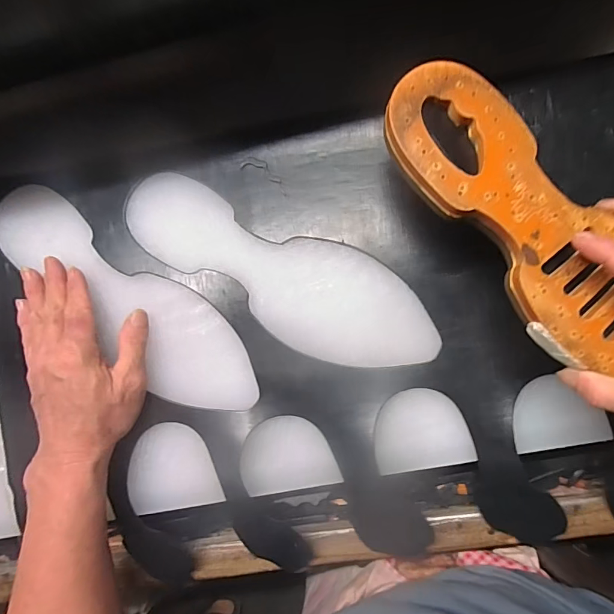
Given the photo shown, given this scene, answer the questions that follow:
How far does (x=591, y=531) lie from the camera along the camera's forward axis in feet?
1.009

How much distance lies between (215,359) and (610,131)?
1.240ft

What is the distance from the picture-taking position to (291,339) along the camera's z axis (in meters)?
0.340

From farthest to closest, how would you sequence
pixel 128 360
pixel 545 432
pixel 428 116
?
pixel 128 360 → pixel 545 432 → pixel 428 116

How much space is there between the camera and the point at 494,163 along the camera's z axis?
26.4 centimetres

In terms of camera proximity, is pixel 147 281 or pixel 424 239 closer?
pixel 424 239

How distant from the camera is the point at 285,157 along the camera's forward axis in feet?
1.171

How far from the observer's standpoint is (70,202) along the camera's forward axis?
1.279ft

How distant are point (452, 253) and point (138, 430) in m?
0.309

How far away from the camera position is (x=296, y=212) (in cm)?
34.9

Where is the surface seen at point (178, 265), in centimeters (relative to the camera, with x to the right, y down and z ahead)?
(-11.1, -3.5, 36.3)

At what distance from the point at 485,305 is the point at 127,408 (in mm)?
307

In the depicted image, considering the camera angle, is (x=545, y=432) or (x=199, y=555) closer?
(x=545, y=432)

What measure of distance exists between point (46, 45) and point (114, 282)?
0.668 ft

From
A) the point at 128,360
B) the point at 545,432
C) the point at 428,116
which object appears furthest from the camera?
the point at 128,360

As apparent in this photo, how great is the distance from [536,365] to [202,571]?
353mm

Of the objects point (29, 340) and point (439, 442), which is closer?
point (439, 442)

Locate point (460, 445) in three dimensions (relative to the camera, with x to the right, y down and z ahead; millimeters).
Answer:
(127, 114, 308)

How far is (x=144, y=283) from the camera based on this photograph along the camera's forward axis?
366 millimetres

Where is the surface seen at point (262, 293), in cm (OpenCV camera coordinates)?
(-3.7, -1.0, 34.7)

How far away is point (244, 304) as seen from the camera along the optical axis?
0.349m

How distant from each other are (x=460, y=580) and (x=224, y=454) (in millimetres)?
234

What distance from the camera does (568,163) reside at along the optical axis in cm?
32.1
